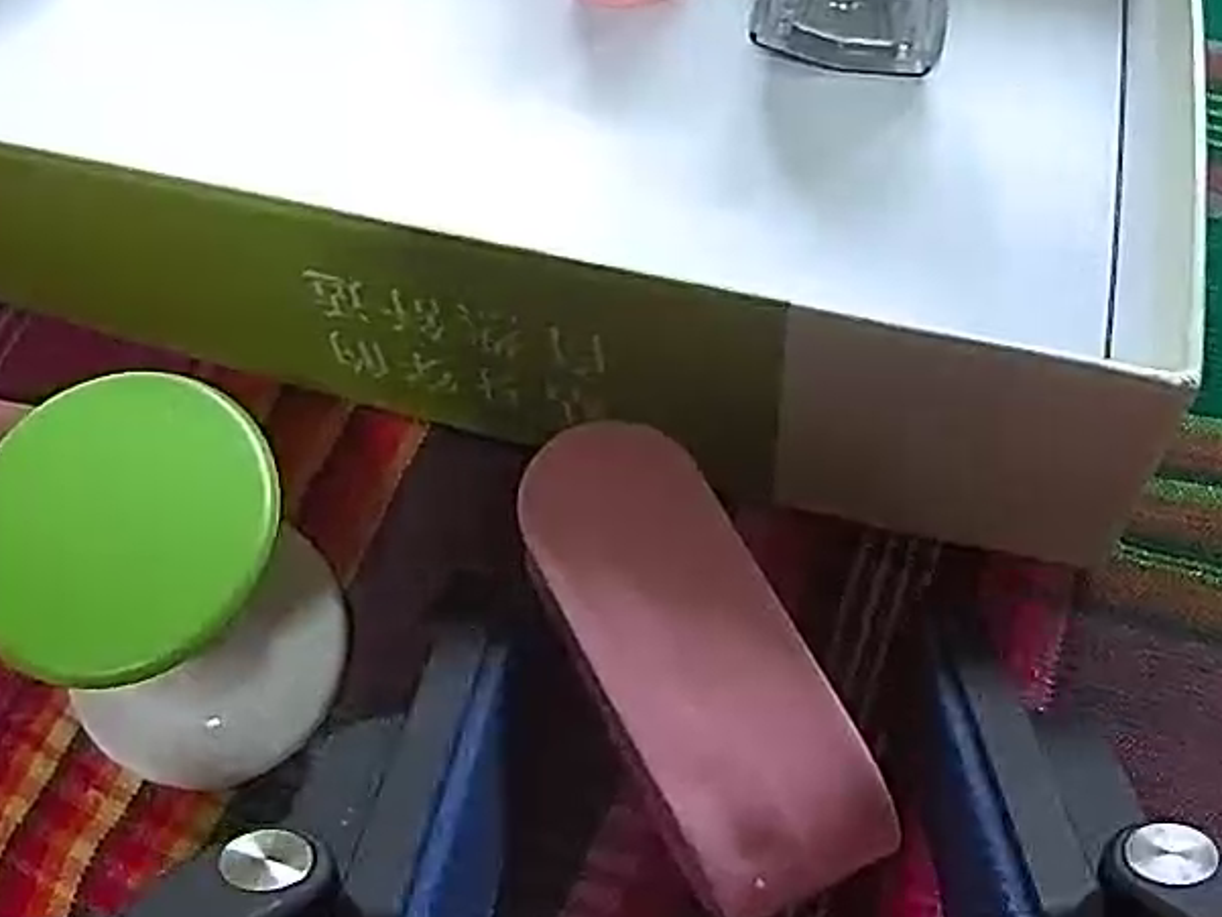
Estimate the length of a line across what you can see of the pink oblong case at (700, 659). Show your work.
Actual size ≈ 1.8 cm
Endpoints: (606, 709), (789, 612)
Size in pixels = √((789 − 606)² + (709 − 612)²) = 207 px
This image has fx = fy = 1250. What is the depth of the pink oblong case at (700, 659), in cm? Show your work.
Depth = focal length × actual size ÷ size in pixels = 1250 × 1.8 ÷ 207 = 10.9 cm
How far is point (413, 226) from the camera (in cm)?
11.4
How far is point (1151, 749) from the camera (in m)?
0.12
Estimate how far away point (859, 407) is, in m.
0.12
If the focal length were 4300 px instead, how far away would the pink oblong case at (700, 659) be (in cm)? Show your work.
Depth = focal length × actual size ÷ size in pixels = 4300 × 1.8 ÷ 207 = 37.4 cm
